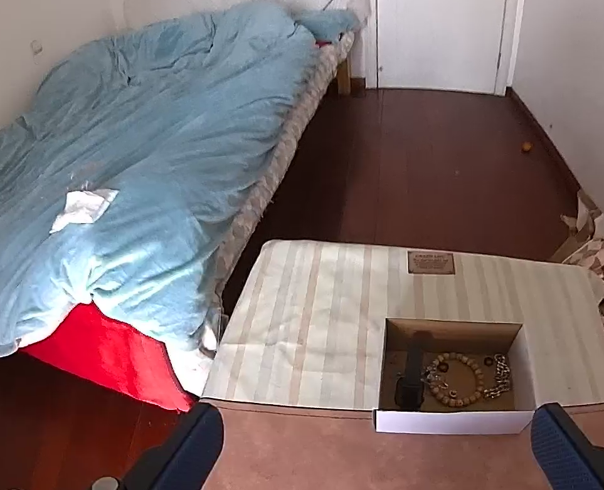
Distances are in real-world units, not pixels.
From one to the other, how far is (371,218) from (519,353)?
1.033 metres

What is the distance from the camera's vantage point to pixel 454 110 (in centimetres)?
207.3

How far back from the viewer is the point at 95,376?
76.2 centimetres

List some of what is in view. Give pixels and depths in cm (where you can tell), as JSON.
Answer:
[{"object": "silvery chain", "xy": [501, 377]}, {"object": "cloth", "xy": [310, 333], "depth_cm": 52.6}, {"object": "white box", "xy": [451, 422], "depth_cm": 35.6}, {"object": "duvet", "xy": [121, 170]}]

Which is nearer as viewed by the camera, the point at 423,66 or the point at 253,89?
the point at 253,89

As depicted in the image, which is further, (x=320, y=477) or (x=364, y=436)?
(x=364, y=436)

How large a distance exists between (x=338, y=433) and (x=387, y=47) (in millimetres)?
2377

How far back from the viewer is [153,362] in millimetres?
633

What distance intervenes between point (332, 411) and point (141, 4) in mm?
2769

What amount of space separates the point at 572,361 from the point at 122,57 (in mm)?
2210

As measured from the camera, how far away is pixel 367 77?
93.50 inches

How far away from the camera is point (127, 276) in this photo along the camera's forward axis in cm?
51.6

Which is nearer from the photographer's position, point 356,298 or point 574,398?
point 574,398

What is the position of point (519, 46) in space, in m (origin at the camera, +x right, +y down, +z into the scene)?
(1.279, -1.320, 1.924)

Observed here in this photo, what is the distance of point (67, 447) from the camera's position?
879mm

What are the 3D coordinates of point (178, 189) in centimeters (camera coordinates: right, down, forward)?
(-19.9, -9.1, 59.3)

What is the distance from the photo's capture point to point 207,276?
595mm

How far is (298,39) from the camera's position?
1.365 m
